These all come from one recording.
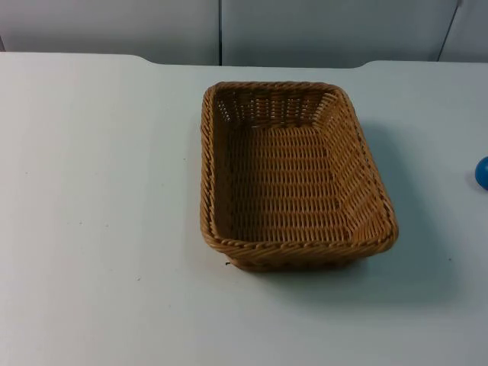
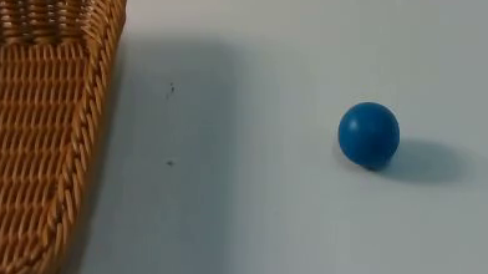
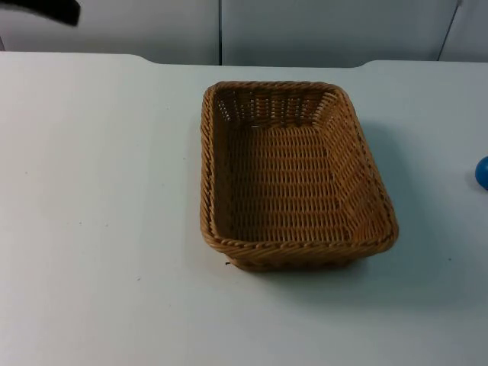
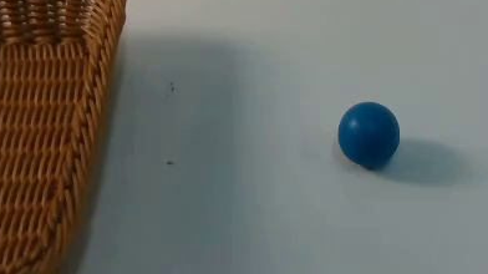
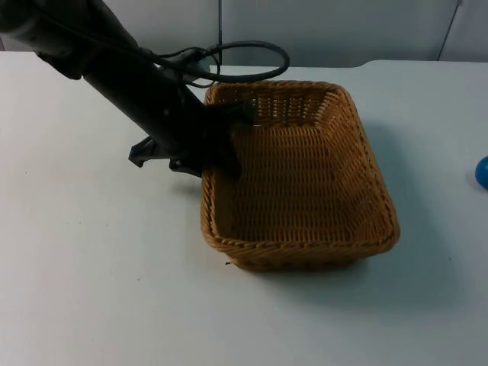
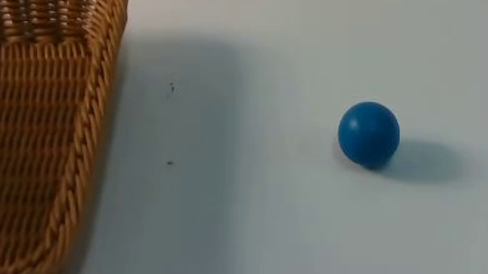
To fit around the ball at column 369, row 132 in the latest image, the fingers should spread 43 mm.
